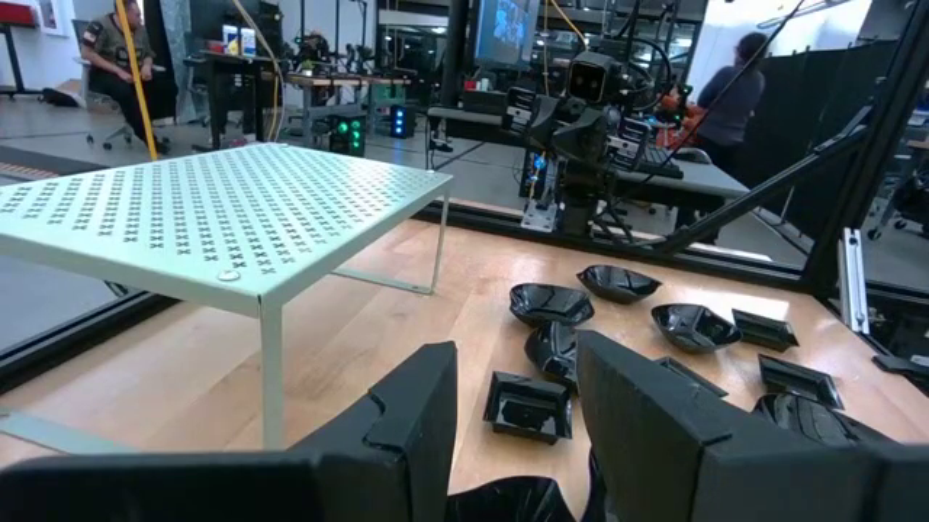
**Question:** Distance of the black square mini plate at (527, 411) relative to the small black square plate at (765, 332) in m?
**Answer:** The estimated distance from the black square mini plate at (527, 411) to the small black square plate at (765, 332) is 0.337 m.

**Question:** What would you say the width of the black square mini plate at (527, 411) is in m?
**Answer:** Edge to edge, the black square mini plate at (527, 411) spans 0.060 m.

